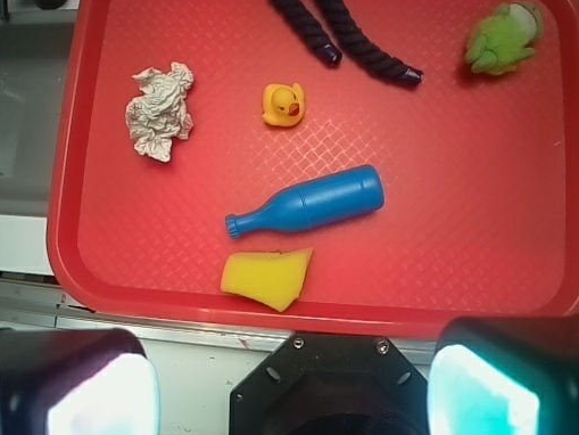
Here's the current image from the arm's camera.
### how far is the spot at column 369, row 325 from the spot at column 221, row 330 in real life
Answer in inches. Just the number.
4.2

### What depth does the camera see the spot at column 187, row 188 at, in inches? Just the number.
11.0

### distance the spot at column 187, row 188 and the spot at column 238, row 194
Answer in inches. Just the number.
1.5

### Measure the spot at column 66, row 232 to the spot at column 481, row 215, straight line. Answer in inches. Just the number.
12.2

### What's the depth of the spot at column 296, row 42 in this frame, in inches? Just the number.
11.5

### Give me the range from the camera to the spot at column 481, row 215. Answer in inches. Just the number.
11.1

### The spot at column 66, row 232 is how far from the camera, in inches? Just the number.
10.6

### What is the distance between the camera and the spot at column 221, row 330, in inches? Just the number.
10.8

